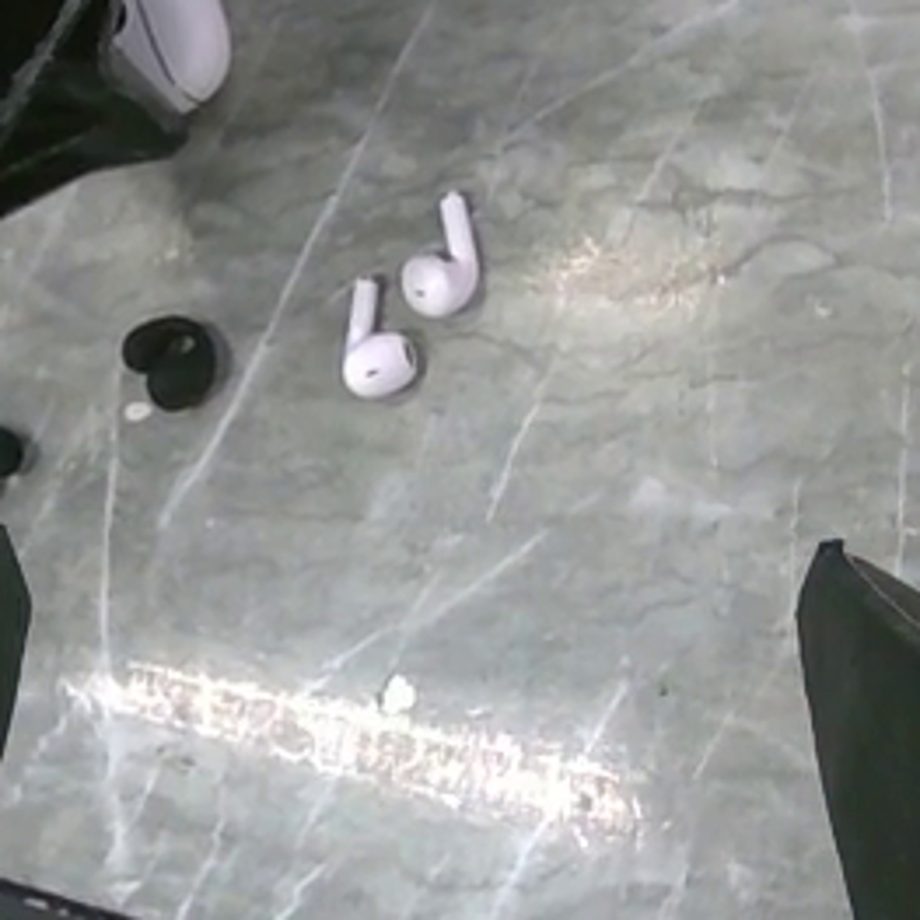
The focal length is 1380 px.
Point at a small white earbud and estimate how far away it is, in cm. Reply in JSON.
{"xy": [439, 278], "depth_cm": 33.3}
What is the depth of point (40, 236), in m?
0.39
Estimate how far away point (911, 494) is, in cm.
30.1
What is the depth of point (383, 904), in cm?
33.8
